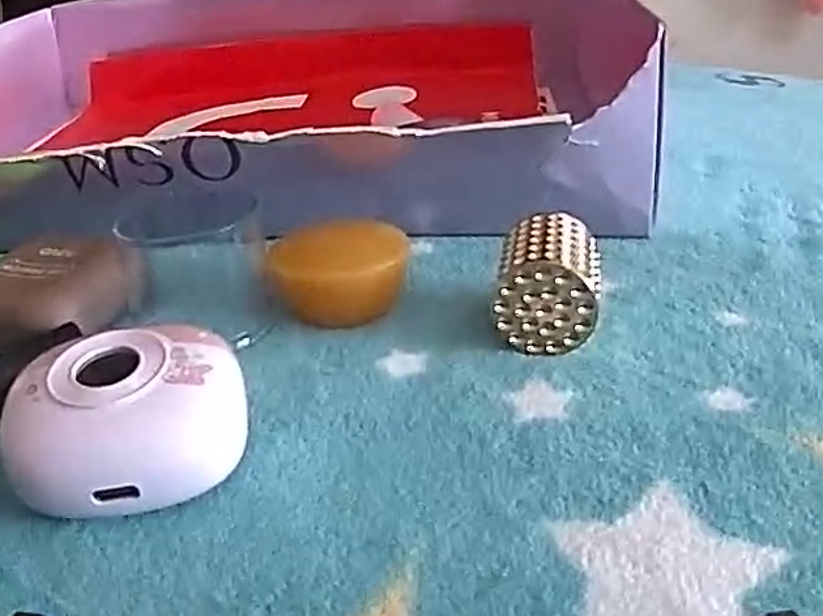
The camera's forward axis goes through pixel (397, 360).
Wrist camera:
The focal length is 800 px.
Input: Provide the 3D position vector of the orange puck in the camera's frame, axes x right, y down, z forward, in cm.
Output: (-1.6, -3.0, 19.3)
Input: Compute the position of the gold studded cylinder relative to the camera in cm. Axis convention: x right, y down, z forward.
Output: (3.3, -2.4, 17.6)
